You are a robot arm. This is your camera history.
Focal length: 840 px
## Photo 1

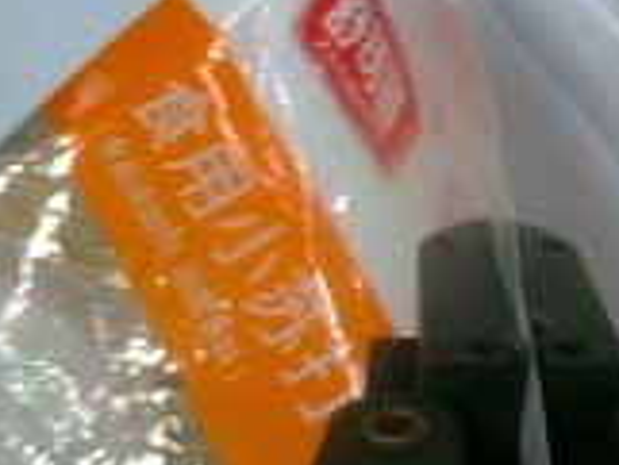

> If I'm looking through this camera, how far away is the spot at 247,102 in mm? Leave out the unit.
196
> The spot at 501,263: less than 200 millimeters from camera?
yep
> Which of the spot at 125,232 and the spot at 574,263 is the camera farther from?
spot at 125,232
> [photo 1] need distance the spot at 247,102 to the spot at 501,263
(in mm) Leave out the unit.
109
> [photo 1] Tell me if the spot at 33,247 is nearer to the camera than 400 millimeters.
yep
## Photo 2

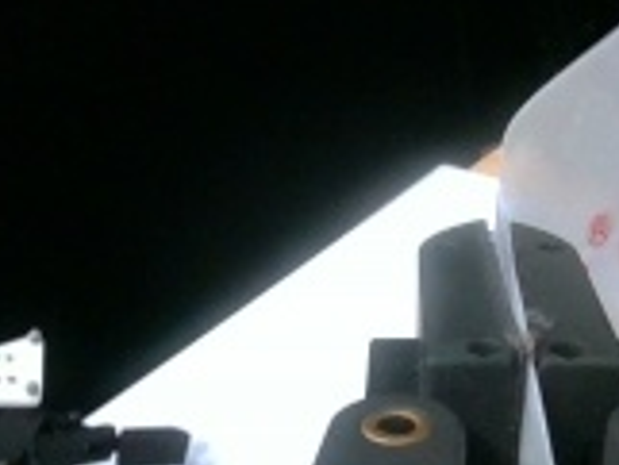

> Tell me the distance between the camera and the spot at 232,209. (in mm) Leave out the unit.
1363
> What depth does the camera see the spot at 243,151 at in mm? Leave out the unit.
1351
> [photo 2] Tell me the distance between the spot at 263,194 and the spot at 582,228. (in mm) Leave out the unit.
1269
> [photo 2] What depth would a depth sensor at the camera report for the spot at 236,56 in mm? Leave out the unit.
1303
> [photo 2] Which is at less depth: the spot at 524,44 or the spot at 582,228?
spot at 582,228
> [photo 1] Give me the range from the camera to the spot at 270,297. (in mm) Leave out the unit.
175
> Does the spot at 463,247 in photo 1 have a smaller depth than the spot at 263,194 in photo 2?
yep
